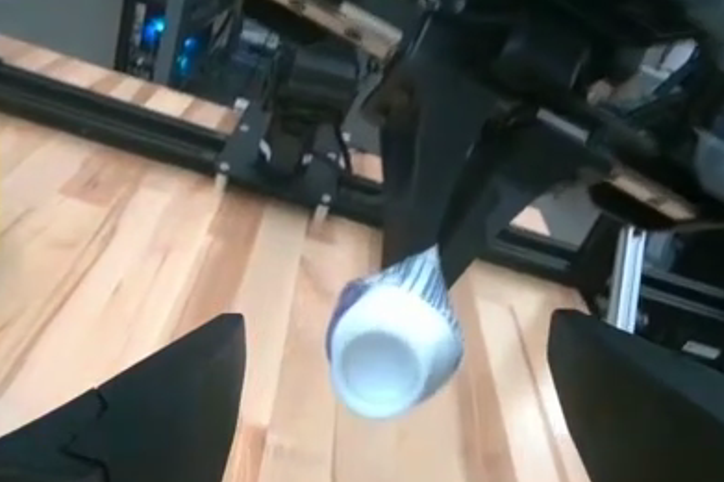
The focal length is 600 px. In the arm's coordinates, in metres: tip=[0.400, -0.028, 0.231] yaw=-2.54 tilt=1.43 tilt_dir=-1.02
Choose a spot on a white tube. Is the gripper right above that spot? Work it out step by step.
White tube: pixel (395, 345)
Spot straight below the gripper: below the picture
Error right in the picture ≈ 0.004 m
Error up in the picture ≈ 0.013 m
Picture right, in the arm's axes = (cos(yaw), sin(yaw)) = (cos(-2.54), sin(-2.54)) = (-0.824, -0.566)
Picture up, in the arm's axes = (-sin(yaw), cos(yaw)) = (0.566, -0.824)
Move = error right × picture right + error up × picture up = 0.004 × (-0.824, -0.566) + 0.013 × (0.566, -0.824) = (0.004, -0.013) m
New position = tip + move = (0.400, -0.028) + (0.004, -0.013) = (0.404, -0.041) m
Length of the move = √(0.004² + (-0.013)²) = 0.014 m
Lined up (within 0.02 m)? 0.014 < 0.02, so yes
